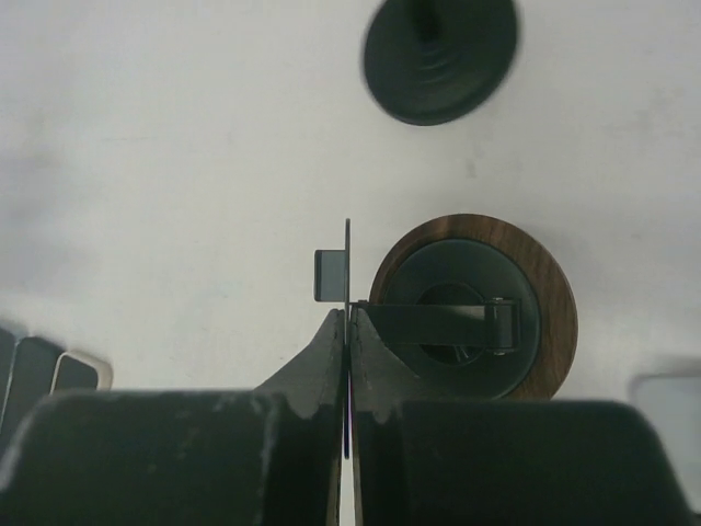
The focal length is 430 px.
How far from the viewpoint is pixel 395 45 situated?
0.303m

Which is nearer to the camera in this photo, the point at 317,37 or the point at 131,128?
the point at 317,37

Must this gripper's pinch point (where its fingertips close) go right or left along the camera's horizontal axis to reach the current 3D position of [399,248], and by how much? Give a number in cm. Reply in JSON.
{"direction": "right", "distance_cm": 2.3}

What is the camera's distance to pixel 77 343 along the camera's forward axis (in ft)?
1.478

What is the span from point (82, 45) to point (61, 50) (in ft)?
0.140

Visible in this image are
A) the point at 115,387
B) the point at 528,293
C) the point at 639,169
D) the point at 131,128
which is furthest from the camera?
the point at 131,128

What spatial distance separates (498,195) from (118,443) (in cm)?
27.7

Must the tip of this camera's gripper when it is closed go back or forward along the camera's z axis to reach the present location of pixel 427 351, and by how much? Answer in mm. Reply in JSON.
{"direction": "forward", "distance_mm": 34}

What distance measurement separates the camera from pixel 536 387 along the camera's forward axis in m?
0.166

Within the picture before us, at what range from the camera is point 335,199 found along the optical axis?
1.082ft

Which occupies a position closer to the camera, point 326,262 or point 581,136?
point 326,262

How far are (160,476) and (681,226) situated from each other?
11.16 inches

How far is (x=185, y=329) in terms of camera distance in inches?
15.13

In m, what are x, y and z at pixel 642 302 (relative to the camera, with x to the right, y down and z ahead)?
(0.162, 0.019, 0.236)

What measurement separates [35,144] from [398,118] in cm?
48.3

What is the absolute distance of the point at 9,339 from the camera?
48.9 centimetres

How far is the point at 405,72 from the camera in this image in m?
0.299

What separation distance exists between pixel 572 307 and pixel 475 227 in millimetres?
49

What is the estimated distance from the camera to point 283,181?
13.93 inches

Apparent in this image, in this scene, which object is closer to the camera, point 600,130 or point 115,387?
point 600,130

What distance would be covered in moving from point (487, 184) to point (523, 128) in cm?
4.1

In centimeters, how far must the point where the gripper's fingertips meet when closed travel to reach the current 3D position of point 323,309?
17.7

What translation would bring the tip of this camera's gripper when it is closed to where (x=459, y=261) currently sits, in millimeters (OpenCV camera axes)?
(47, -21, 32)

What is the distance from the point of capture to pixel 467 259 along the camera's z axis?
0.589 feet

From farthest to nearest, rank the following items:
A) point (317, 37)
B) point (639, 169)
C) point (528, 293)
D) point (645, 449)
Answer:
point (317, 37), point (639, 169), point (528, 293), point (645, 449)

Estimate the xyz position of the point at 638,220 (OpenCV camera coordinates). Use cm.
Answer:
(16.3, -2.7, 24.2)

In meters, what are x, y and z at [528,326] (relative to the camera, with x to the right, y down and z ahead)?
(0.070, 0.022, 0.168)
